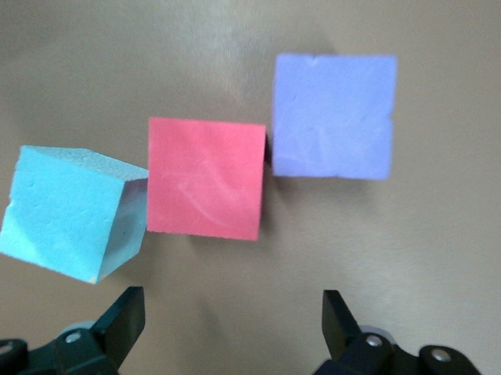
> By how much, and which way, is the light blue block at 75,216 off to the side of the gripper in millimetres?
left: 85 mm
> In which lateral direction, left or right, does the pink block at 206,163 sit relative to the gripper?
left
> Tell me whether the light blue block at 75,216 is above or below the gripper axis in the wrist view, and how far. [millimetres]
up: 48 mm
